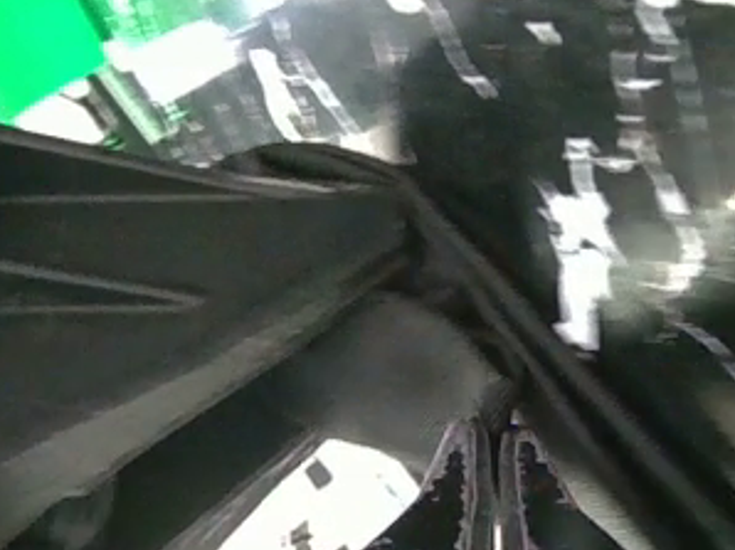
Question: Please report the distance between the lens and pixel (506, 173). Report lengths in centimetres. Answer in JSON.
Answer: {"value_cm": 12}

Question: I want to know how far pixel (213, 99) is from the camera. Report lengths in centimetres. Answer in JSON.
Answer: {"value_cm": 29}

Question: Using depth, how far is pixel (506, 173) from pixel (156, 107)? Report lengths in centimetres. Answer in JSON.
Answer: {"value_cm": 34}

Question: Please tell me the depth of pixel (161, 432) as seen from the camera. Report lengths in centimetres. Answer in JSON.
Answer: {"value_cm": 14}

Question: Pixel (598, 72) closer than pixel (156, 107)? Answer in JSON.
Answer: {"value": true}

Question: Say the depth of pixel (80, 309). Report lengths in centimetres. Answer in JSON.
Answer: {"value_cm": 15}

